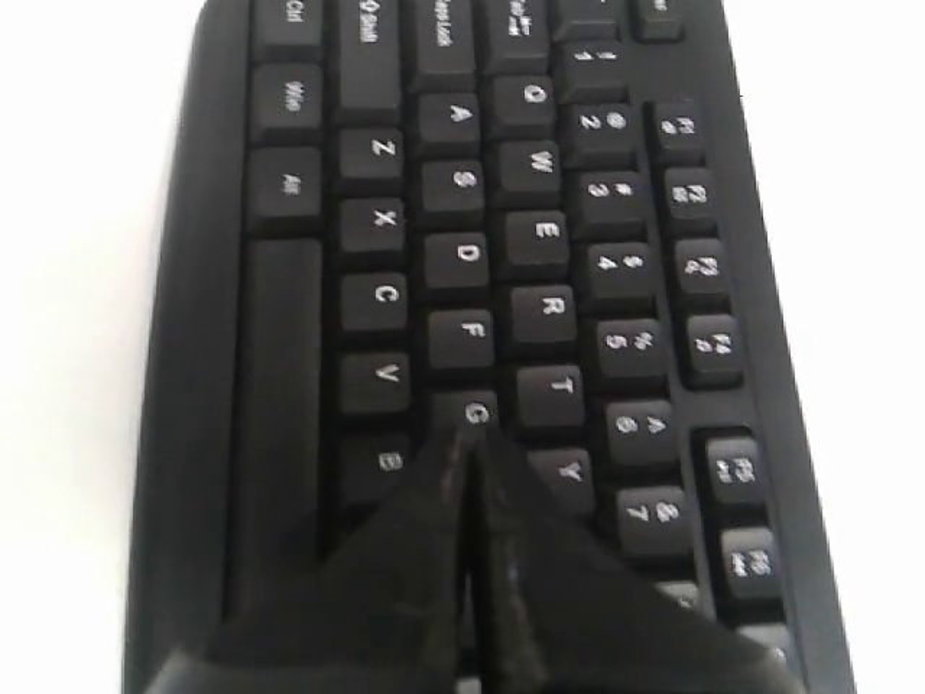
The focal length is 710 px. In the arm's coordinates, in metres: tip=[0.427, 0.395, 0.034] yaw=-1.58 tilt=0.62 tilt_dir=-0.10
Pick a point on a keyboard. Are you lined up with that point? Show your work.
Keyboard: at (477, 246)
Spot straight below the gripper: (457, 515)
Offset right in the picture ≈ 0.003 m
Offset up in the picture ≈ 0.059 m
Picture right, in the arm's axes = (cos(yaw), sin(yaw)) = (cos(-1.58), sin(-1.58)) = (-0.009, -1.000)
Picture up, in the arm's axes = (-sin(yaw), cos(yaw)) = (1.000, -0.009)
Move = offset right × picture right + offset up × picture up = 0.003 × (-0.009, -1.000) + 0.059 × (1.000, -0.009) = (0.059, -0.004) m
Goal = tip + move = (0.427, 0.395) + (0.059, -0.004) = (0.486, 0.391) m
Length of the move = √(0.059² + (-0.004)²) = 0.059 m
Lined up (within 0.02 m)? 0.059 ≥ 0.02, so no
